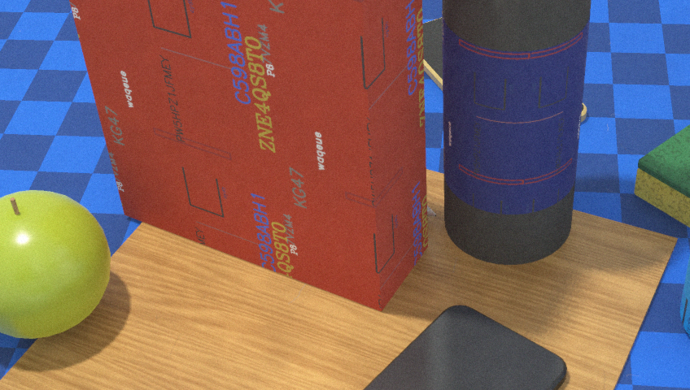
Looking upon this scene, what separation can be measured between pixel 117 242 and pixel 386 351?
19.0 centimetres

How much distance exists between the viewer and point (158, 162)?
2.230ft

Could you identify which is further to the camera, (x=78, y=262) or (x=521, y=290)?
(x=521, y=290)

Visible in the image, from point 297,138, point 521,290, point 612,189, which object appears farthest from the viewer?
point 612,189

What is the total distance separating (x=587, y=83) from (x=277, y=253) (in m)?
0.270

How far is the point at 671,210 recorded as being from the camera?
70.1 cm

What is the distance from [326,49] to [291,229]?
0.135 m

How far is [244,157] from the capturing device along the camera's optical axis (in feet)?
2.086

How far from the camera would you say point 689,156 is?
70.4 centimetres

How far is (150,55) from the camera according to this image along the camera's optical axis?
0.623 m

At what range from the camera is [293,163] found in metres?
0.618

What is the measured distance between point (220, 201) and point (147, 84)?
0.080m

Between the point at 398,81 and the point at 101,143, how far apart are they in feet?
0.935

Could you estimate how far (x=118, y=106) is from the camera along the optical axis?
2.186ft

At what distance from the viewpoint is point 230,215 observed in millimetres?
676

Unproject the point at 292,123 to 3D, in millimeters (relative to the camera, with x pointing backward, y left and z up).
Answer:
(-598, 27, 37)

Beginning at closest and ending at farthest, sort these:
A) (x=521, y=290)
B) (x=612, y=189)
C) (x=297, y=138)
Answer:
(x=297, y=138) < (x=521, y=290) < (x=612, y=189)

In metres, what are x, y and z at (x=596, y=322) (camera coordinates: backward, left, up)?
(-0.644, -0.138, -0.070)

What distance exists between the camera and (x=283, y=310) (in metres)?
0.666

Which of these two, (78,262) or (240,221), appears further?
(240,221)

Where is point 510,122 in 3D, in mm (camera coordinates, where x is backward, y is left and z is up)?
(-611, -86, 38)

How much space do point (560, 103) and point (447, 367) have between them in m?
0.150
